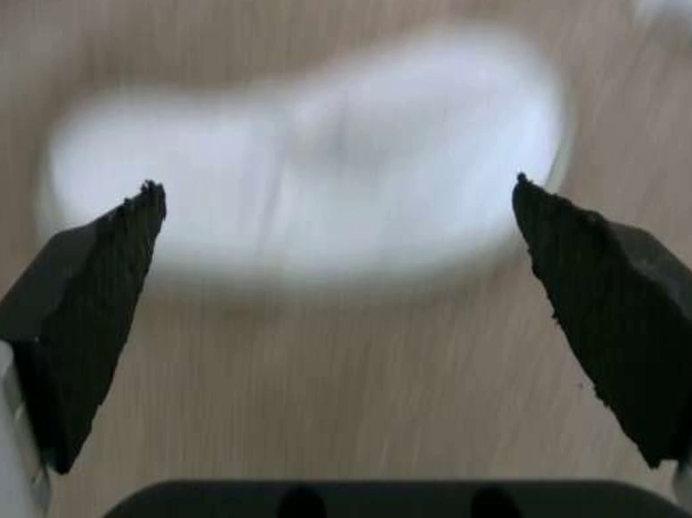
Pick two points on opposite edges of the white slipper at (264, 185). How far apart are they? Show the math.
Physical size ≈ 34.8 cm
Endpoints: (42, 226), (572, 129)
Apparent size = √((572 - 42)² + (226 - 129)²) = 539 px
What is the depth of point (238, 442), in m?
0.22
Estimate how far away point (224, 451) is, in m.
0.22
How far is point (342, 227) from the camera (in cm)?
23.1
